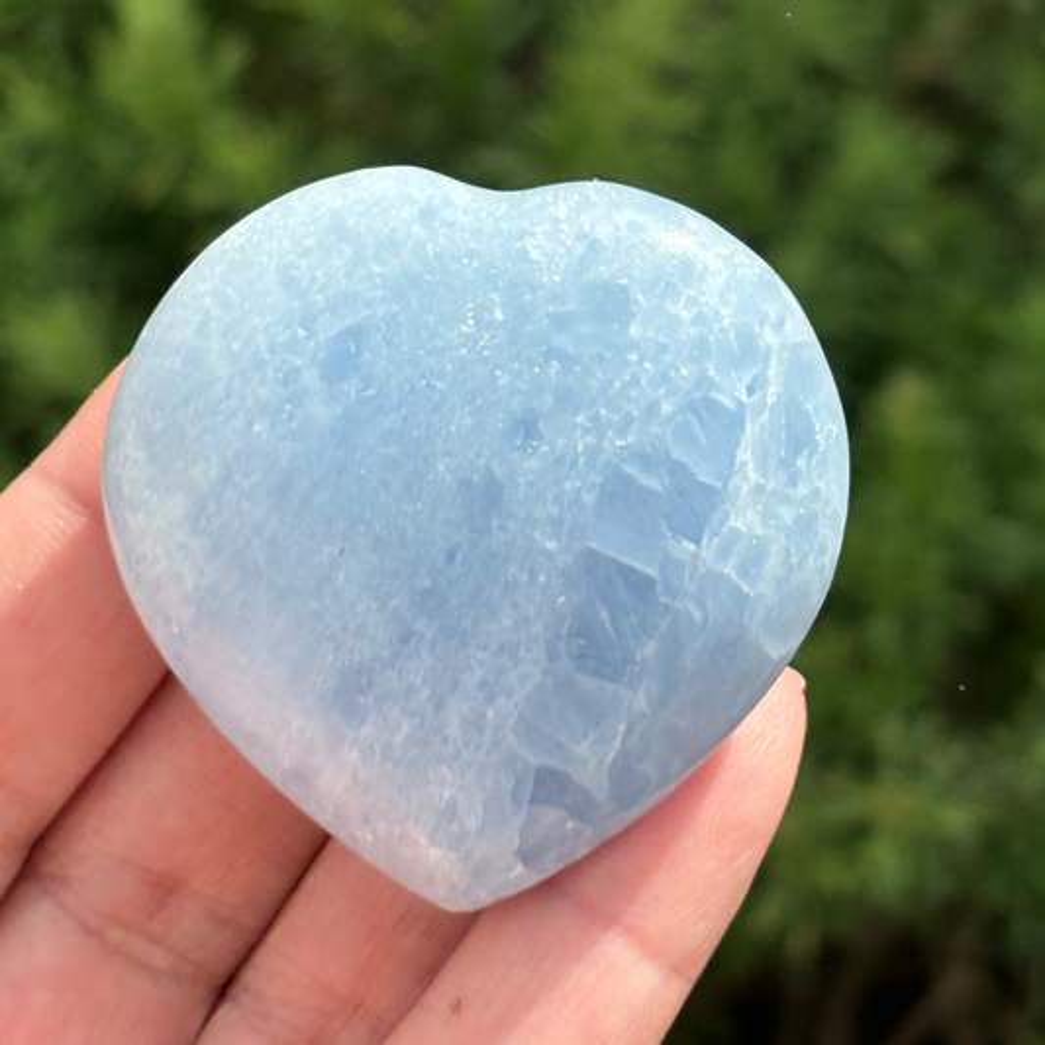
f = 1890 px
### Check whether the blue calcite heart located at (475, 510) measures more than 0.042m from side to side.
Yes

